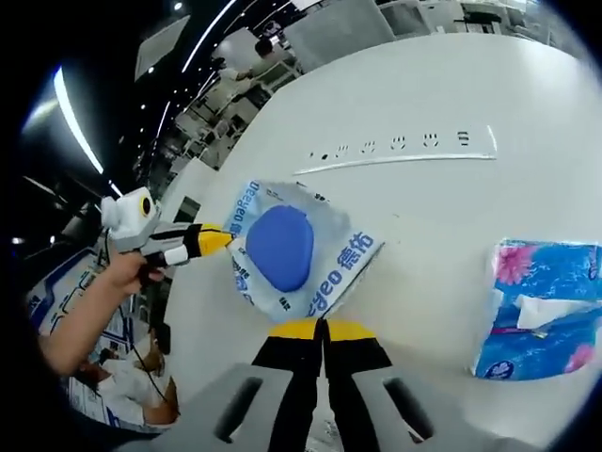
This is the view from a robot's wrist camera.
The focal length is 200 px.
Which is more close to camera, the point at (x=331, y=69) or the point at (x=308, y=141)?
The point at (x=308, y=141).
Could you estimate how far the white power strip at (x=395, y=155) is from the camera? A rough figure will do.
22 cm.
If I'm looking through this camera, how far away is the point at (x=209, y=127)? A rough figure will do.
418 cm.
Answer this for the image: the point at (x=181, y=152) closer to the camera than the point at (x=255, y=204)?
No.
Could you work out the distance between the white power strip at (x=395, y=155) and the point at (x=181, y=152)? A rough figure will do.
597 cm.
